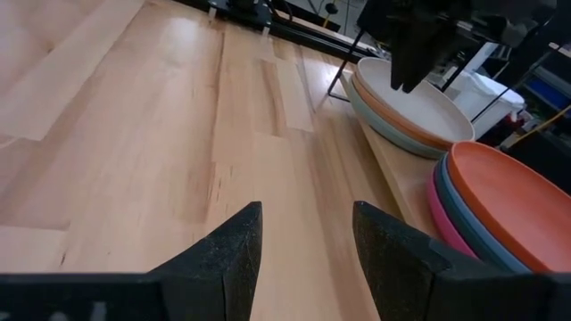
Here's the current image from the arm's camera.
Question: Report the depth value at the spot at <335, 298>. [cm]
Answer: 24.1 cm

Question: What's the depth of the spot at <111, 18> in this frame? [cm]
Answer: 41.2 cm

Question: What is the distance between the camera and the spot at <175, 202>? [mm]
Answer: 246 mm

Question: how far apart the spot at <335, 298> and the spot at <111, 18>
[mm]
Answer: 466 mm

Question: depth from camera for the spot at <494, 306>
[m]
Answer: 0.043 m

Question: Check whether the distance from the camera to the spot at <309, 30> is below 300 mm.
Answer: no

